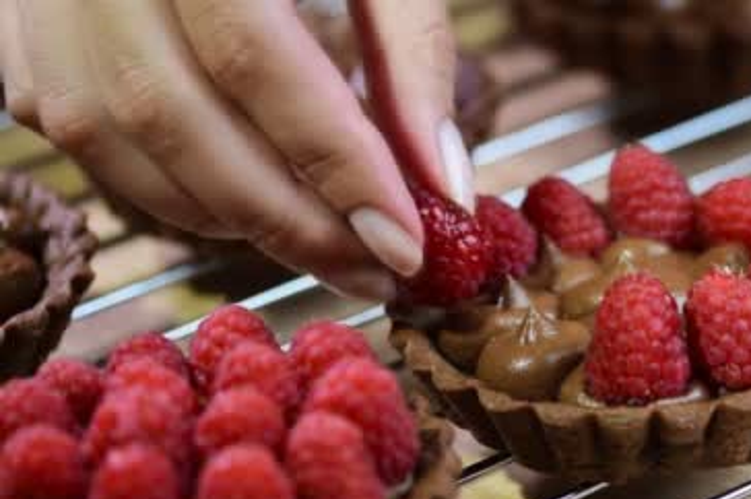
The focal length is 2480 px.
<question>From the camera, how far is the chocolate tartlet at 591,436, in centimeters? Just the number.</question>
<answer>44.0</answer>
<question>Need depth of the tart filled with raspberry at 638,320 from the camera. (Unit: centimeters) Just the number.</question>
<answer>43.4</answer>
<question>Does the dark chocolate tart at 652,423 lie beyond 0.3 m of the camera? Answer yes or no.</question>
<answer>yes</answer>
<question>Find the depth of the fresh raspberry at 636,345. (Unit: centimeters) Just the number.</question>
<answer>43.5</answer>
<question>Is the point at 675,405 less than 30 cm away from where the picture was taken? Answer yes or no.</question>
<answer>no</answer>
